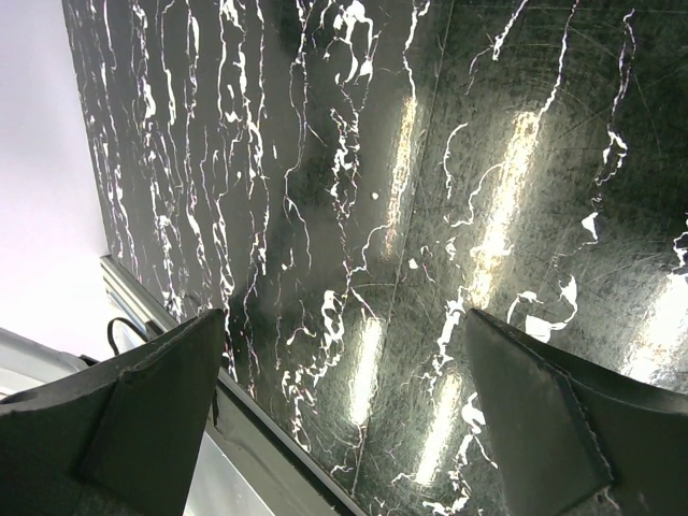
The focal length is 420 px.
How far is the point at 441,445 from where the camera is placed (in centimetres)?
28.7

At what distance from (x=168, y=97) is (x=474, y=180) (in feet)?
1.11

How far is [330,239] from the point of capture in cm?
30.6

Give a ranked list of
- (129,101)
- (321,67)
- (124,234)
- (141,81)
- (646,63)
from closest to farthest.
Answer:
(646,63) → (321,67) → (141,81) → (129,101) → (124,234)

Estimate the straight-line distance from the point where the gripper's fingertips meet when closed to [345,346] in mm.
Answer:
187

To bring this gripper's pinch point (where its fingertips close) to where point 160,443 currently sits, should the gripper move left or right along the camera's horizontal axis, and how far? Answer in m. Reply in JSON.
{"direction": "left", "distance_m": 0.042}

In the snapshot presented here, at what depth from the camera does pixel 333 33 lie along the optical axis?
0.25m

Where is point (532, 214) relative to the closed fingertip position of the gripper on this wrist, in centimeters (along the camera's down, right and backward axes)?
(-4.2, 8.9, -5.0)

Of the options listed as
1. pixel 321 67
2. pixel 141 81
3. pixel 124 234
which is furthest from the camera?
pixel 124 234

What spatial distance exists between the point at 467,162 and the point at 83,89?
1.957 feet

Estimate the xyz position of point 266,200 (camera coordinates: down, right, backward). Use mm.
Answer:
(-51, -68, -349)

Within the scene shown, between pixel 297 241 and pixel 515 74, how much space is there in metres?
0.20

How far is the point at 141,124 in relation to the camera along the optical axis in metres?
0.48

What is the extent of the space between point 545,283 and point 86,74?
2.048ft

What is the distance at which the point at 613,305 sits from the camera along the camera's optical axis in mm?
185

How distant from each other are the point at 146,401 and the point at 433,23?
0.676 feet

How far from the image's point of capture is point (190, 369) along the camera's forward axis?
0.383 ft

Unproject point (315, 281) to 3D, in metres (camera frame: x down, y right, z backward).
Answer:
(0.015, -0.026, -0.333)

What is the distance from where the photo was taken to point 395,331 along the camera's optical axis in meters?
0.29

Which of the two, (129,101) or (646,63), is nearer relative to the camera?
(646,63)

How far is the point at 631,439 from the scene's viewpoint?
0.06 m

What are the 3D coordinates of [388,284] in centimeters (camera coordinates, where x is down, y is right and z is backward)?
(1.4, 2.7, -27.9)

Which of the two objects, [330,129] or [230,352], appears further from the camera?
[230,352]

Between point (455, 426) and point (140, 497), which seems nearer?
point (140, 497)

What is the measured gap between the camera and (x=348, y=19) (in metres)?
0.24

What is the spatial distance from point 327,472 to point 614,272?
333mm

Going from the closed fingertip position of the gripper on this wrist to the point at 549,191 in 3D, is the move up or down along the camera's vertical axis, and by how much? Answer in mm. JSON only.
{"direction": "up", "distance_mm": 52}
